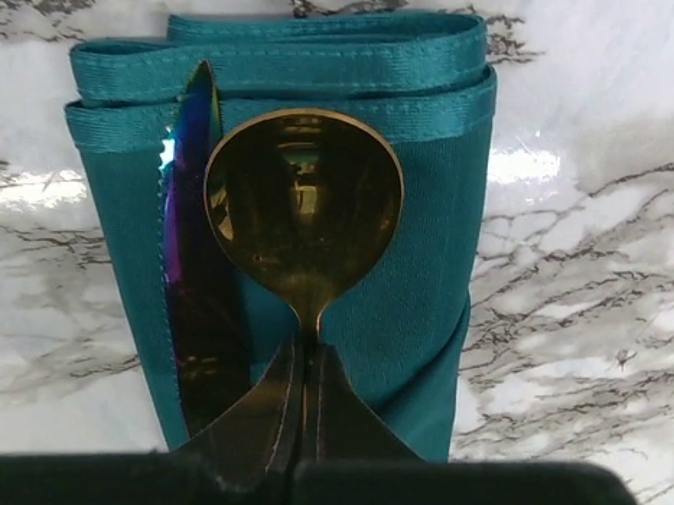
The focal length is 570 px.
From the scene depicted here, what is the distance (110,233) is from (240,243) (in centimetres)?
3.0

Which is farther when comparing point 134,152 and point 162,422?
point 162,422

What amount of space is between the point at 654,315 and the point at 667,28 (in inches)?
3.79

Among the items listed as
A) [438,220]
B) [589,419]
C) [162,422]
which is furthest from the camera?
[589,419]

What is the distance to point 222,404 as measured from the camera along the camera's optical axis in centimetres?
14.5

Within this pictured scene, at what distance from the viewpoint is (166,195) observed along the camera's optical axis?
0.385ft

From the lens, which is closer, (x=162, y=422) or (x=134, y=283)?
(x=134, y=283)

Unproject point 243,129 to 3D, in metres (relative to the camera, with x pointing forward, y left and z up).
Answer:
(0.109, 0.018, 0.023)

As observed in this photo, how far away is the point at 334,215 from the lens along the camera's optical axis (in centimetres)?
12.0

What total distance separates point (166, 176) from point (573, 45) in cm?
10.1

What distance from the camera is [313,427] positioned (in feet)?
0.286

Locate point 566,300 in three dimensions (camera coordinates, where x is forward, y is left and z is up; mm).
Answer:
(180, -73, -16)

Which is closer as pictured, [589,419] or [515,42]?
[515,42]

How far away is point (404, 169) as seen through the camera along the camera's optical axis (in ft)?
0.396

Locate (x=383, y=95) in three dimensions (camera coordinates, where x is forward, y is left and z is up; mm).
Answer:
(112, -9, 30)

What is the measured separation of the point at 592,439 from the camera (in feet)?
0.721

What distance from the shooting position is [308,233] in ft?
0.395

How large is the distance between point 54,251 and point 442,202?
0.092 meters

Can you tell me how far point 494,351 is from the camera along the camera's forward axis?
18.4 centimetres

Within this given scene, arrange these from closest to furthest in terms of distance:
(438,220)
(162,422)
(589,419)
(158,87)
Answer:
(158,87) → (438,220) → (162,422) → (589,419)

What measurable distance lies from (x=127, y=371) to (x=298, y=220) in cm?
7.4

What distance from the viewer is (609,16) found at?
0.138 metres

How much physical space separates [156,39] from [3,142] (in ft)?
0.131
